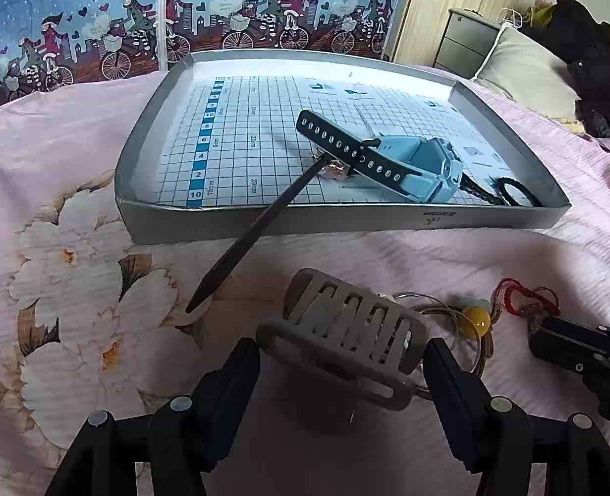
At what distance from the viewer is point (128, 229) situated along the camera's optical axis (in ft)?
0.49

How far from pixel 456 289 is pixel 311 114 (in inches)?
5.45

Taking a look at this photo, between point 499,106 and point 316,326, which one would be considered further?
point 499,106

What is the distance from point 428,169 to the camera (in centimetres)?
18.5

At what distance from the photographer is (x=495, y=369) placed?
5.15 inches

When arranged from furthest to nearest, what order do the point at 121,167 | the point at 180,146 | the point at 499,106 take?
the point at 499,106
the point at 180,146
the point at 121,167

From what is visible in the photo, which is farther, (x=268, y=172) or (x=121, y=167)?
(x=268, y=172)

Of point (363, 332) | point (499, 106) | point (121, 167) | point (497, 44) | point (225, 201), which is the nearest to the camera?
point (363, 332)

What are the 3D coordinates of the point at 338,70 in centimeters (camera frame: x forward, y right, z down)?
(31.9, 3.4, -21.3)

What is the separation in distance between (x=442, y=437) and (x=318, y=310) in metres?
0.08

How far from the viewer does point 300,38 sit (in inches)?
31.02

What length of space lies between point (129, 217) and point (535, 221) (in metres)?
0.29

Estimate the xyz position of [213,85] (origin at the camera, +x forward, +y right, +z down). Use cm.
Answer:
(28.1, -10.1, -17.2)

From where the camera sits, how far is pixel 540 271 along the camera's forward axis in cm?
17.9

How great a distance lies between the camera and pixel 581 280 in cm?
17.8

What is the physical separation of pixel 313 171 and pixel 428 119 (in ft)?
0.67

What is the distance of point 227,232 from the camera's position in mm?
161

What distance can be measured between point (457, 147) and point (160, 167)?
0.27m

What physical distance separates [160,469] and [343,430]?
0.08m

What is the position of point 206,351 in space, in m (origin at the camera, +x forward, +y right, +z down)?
(0.125, -0.045, 0.045)

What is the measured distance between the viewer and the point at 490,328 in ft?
0.45

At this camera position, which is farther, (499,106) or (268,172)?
(499,106)

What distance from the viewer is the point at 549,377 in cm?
12.5
